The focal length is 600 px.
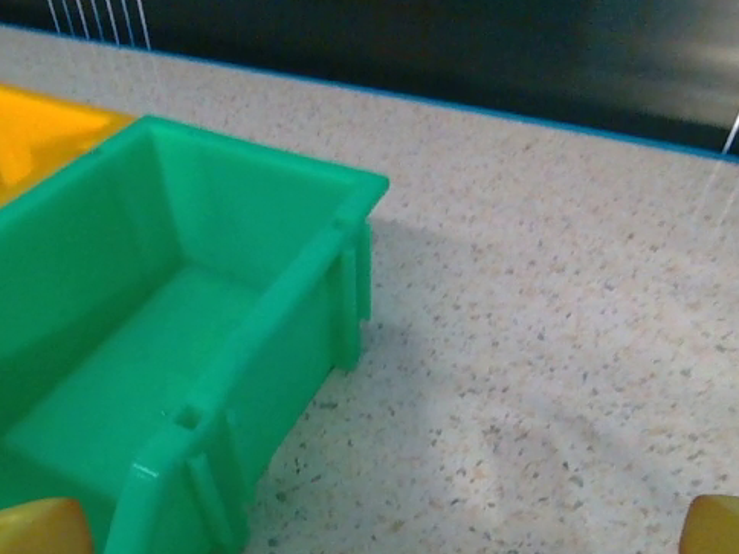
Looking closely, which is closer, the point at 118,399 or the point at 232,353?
the point at 232,353

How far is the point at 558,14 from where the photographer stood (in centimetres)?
41.7

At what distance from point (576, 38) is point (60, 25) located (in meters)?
0.490

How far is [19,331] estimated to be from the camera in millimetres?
218

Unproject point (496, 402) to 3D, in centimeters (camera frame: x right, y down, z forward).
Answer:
(5.4, 5.3, 24.9)

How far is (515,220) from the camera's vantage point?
0.346m

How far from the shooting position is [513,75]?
17.91 inches

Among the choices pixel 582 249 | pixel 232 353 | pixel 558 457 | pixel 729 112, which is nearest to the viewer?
pixel 232 353

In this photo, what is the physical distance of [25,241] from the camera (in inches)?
8.33

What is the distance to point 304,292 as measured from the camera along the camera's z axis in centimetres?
18.6

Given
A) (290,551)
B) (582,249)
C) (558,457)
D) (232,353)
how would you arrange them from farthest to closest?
(582,249) > (558,457) > (290,551) > (232,353)

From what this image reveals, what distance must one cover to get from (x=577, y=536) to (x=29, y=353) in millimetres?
212

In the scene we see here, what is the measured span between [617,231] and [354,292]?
189 millimetres

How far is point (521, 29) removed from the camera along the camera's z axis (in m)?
0.433

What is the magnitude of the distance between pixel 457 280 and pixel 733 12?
25.6 centimetres

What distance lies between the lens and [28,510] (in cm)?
8.3

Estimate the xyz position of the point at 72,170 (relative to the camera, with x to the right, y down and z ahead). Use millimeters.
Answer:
(-114, -41, 232)

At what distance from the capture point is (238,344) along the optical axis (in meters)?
0.168

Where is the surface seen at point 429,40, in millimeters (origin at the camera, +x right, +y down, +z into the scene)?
(46, -180, 464)

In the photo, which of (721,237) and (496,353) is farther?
(721,237)

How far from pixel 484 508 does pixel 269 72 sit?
44.1 centimetres

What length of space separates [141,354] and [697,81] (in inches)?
15.40

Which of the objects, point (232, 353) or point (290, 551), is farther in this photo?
point (290, 551)
